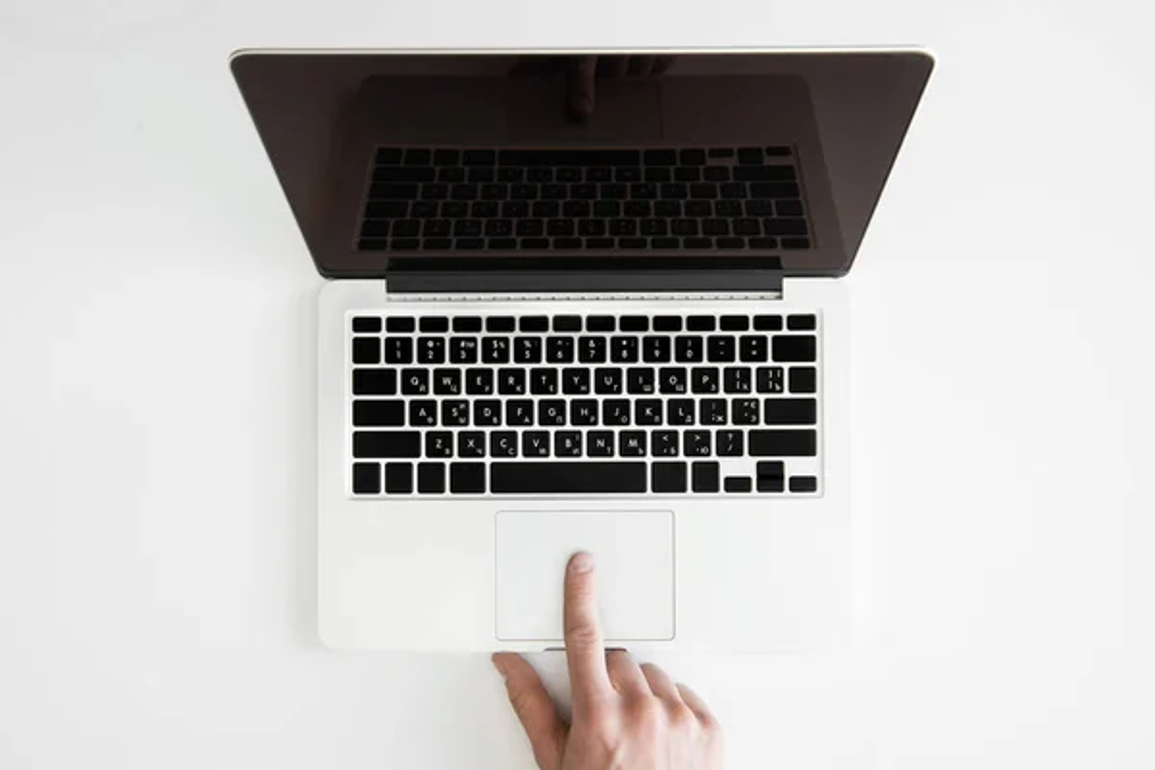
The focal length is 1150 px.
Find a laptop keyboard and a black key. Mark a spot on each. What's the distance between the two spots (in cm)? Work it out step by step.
Laptop keyboard: pixel (586, 405), depth ≈ 67.5 cm
Black key: pixel (566, 478), depth ≈ 67.8 cm
Difference in the image plane ≈ 4.4 cm
Depth difference = 67.8 - 67.5 = 0.3 cm
Distance = √(difference in the image plane² + depth difference²) = √(4.4² + 0.3²) = 4.4 cm
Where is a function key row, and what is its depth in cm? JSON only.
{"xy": [584, 322], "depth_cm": 67.6}
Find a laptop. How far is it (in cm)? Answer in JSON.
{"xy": [584, 333], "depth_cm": 67.7}
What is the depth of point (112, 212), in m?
0.704
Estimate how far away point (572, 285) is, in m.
0.679
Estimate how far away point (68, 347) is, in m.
0.710
